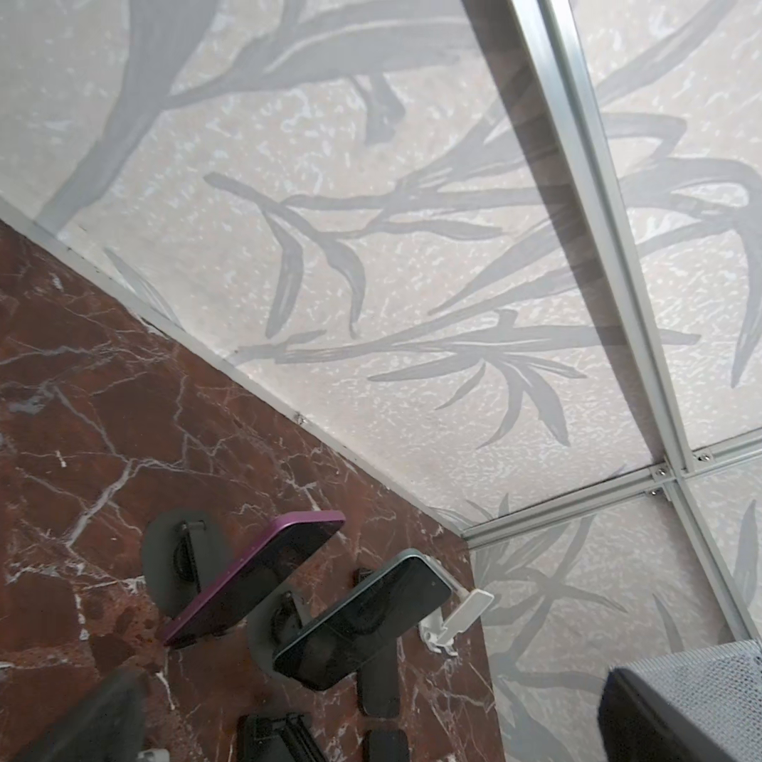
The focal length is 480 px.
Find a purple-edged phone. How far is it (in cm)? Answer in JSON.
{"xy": [296, 535], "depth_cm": 31.5}
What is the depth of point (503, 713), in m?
0.800
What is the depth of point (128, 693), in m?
0.089
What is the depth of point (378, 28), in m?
0.328
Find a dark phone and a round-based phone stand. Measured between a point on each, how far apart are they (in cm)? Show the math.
Dark phone: pixel (405, 591), depth ≈ 38.2 cm
Round-based phone stand: pixel (277, 620), depth ≈ 43.9 cm
Offset across the image ≈ 12.1 cm
Depth offset = 43.9 − 38.2 = 5.7 cm
Distance = √(offset across the image² + depth offset²) = √(12.1² + 5.7²) = 13.4 cm
